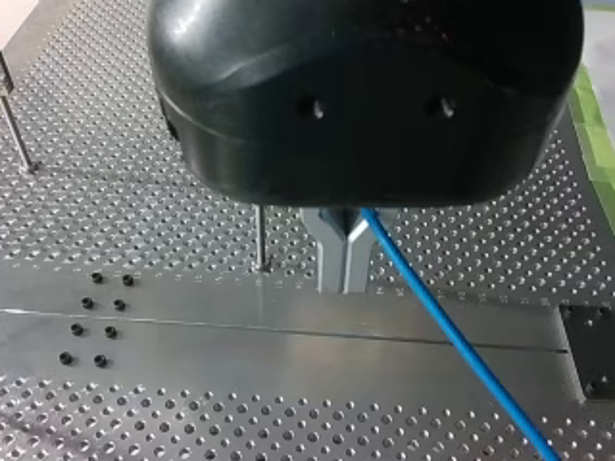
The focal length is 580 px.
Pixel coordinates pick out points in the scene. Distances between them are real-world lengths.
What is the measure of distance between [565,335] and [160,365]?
0.37m

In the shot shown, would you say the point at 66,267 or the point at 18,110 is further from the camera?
the point at 18,110

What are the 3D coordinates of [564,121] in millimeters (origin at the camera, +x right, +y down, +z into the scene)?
(337, -142, 781)

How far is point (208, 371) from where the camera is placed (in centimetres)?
50.5

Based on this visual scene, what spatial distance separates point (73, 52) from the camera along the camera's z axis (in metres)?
0.85

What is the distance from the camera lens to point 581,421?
1.607ft

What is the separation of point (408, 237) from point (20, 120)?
503 millimetres

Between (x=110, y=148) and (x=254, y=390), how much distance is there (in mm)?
371

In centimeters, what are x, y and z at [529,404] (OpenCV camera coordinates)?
(18.8, 14.8, 49.8)

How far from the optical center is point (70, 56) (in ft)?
2.75

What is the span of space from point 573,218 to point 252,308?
37.3 centimetres

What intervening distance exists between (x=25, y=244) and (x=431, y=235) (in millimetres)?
422

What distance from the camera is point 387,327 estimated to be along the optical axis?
0.55m

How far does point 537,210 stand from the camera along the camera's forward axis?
0.66 metres

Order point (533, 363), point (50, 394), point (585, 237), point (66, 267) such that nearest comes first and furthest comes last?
1. point (50, 394)
2. point (533, 363)
3. point (66, 267)
4. point (585, 237)

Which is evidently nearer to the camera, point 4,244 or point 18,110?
point 4,244

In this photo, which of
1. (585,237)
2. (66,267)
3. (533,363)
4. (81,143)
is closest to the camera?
(533,363)

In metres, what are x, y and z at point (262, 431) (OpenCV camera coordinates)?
(-0.037, 0.163, 0.472)

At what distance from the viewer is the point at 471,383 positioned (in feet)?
1.67

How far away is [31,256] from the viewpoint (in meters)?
0.59

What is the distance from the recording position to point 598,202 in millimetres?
676

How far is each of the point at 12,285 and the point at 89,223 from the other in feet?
0.33

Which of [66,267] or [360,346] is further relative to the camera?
[66,267]
